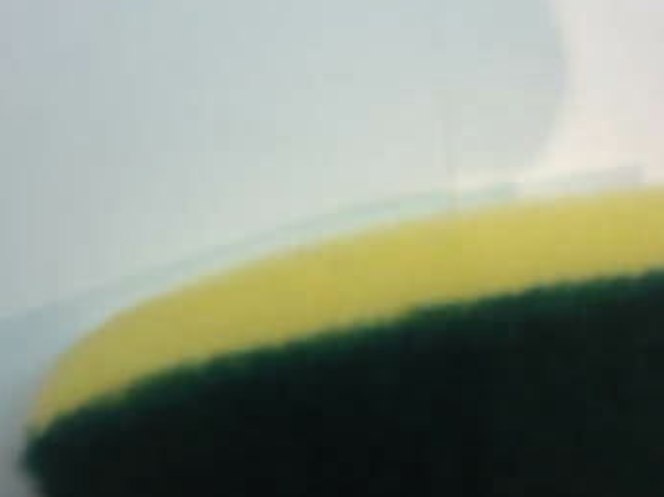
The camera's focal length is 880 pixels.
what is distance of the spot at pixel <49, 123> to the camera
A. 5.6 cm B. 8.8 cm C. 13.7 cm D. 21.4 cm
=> B
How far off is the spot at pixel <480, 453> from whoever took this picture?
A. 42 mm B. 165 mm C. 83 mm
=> C
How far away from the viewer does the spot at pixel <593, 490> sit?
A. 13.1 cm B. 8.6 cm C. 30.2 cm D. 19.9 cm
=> B
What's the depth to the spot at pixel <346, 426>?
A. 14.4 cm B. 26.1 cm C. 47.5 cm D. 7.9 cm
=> D
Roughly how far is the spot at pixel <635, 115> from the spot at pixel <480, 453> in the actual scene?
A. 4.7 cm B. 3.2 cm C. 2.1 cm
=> A
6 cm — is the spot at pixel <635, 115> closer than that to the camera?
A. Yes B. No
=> B
